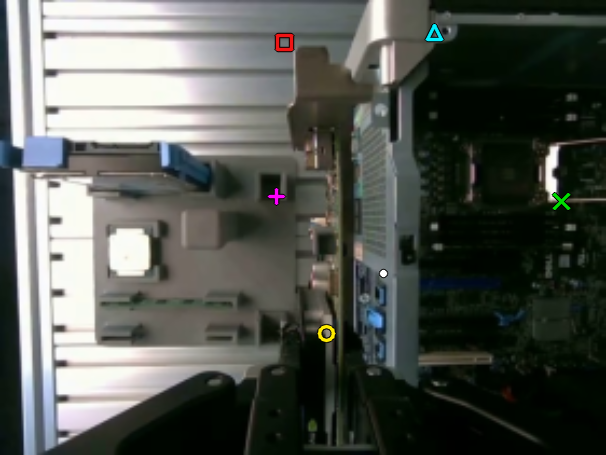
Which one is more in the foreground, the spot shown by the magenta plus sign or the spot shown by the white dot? The spot shown by the white dot
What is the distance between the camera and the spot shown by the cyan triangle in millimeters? 244 millimeters
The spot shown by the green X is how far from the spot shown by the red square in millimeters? 340 millimeters
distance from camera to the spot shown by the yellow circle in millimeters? 135 millimeters
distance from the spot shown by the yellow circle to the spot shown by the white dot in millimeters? 156 millimeters
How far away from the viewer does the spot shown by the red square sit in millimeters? 404 millimeters
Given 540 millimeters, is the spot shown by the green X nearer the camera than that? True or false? True
